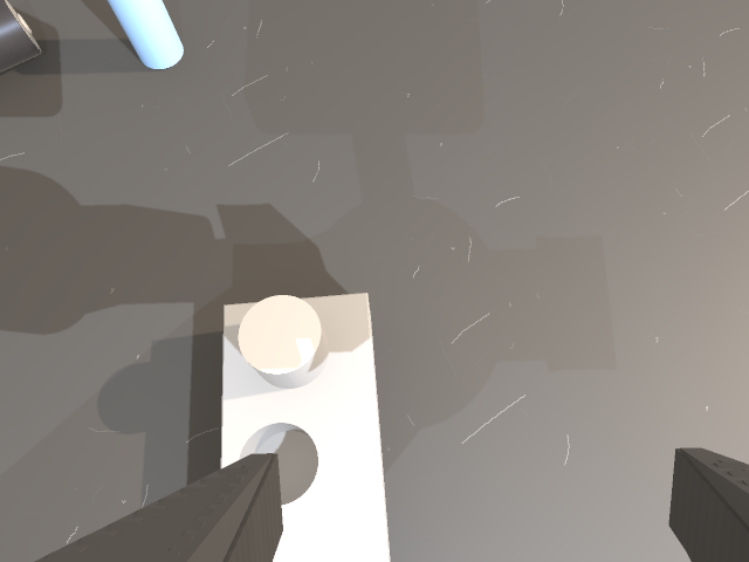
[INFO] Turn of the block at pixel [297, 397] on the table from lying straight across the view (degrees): 86 deg
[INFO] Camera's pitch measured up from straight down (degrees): 22 deg
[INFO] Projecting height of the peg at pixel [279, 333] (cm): 2.1 centimetres
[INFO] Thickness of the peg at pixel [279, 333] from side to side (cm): 2.5 centimetres
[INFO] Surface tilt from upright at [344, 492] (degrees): 90 deg
